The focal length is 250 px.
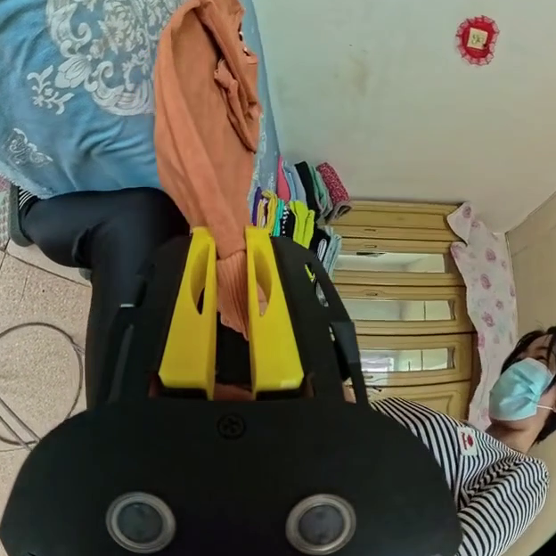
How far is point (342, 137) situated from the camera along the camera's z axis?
1.86m

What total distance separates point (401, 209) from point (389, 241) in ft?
1.48

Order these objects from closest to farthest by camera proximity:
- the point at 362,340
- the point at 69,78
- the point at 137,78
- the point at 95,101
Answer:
1. the point at 69,78
2. the point at 95,101
3. the point at 137,78
4. the point at 362,340

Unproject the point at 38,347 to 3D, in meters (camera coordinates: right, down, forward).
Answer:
(-0.958, 0.346, 0.713)

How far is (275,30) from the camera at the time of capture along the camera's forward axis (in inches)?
38.92

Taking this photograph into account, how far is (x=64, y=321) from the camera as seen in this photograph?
82.8 cm

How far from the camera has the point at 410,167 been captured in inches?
84.54

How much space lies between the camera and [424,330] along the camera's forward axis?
94.04 inches

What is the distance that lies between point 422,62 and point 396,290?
2.04 metres

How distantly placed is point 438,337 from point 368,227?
1394mm

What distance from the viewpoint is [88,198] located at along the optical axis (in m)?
0.37

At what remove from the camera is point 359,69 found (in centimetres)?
122.4

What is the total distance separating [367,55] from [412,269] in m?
2.13

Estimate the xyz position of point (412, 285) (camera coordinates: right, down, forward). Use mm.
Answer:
(1427, 119, 2493)

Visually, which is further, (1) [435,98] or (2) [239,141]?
(1) [435,98]

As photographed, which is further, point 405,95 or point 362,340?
point 362,340

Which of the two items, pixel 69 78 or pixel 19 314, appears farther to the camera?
pixel 19 314

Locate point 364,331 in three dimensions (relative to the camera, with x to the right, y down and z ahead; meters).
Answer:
(0.869, 0.546, 2.449)

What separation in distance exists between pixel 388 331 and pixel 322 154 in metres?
1.81

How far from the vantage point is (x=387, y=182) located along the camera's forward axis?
7.950 feet

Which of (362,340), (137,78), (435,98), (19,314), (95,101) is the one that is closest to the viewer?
(95,101)

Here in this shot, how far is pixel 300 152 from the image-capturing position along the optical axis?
2.06 metres

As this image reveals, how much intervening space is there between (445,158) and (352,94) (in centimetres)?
119.3
